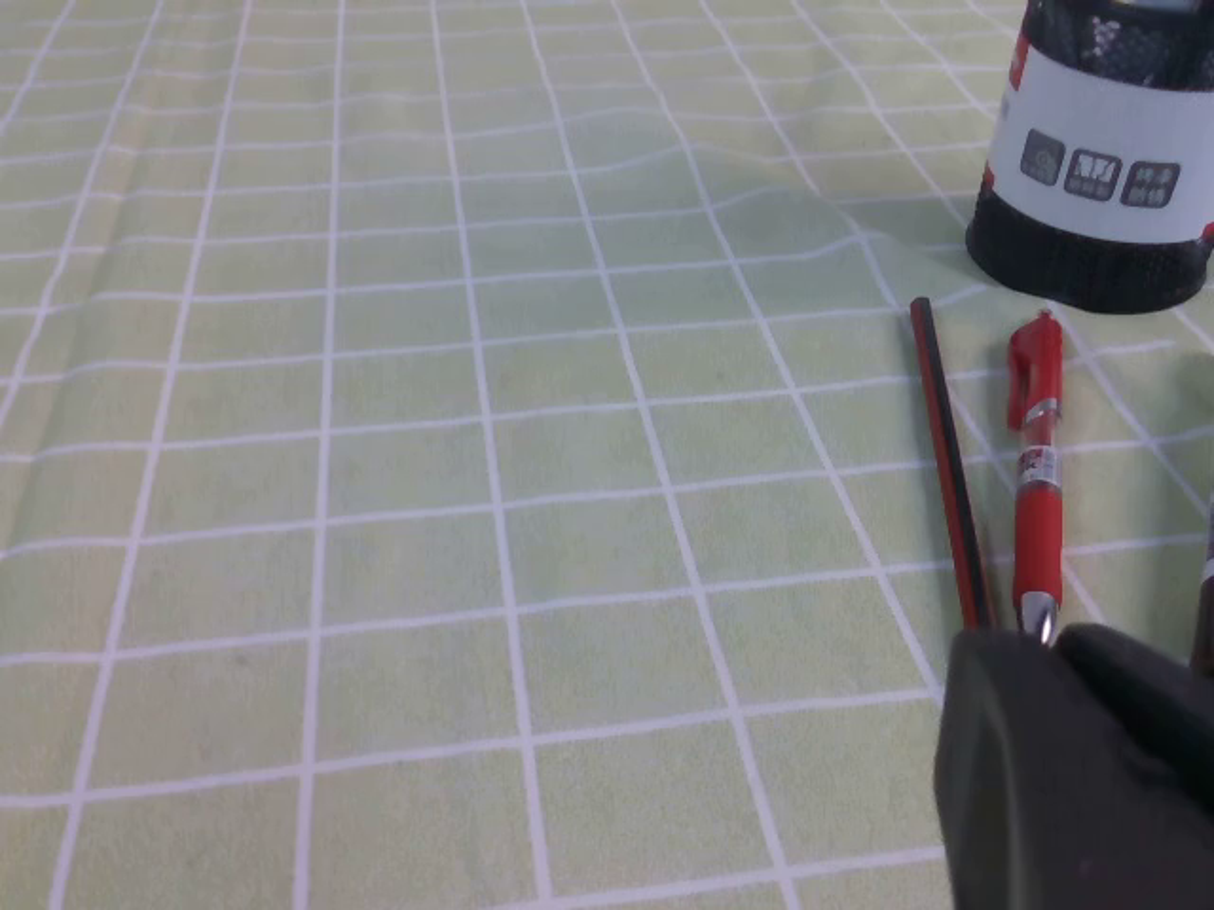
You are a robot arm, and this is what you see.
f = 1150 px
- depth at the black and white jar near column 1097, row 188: 36.6 cm
